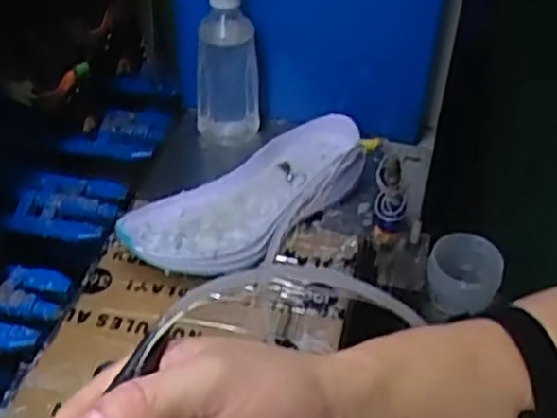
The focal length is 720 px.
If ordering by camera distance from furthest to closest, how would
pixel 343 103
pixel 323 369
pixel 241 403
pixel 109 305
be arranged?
pixel 343 103, pixel 109 305, pixel 323 369, pixel 241 403

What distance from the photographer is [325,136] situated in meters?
0.771

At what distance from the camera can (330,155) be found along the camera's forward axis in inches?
30.23

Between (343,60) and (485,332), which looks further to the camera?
(343,60)

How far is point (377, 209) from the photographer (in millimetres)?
713

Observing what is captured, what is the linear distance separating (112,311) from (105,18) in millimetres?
502

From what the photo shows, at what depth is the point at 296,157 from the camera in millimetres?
756

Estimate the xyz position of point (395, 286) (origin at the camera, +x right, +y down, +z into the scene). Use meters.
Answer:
(0.122, 0.080, 0.757)

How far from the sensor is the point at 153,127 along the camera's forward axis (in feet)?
2.992

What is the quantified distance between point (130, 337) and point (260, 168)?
0.750 feet

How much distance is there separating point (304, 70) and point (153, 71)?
21.2 cm

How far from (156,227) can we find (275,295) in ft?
0.420

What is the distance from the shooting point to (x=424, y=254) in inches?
31.11

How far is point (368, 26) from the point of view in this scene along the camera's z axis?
871mm

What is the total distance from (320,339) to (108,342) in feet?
0.589

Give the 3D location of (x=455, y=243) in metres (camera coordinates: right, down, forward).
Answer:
(0.187, 0.036, 0.774)

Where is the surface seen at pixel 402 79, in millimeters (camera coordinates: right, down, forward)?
(168, -176, 986)

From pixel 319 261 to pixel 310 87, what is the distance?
1.414ft

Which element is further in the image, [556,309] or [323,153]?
[323,153]

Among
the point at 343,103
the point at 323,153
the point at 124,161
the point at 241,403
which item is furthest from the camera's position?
the point at 343,103

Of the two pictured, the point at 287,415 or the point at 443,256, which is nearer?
the point at 287,415

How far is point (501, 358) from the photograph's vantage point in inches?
13.83

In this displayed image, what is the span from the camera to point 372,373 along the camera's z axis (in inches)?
12.57
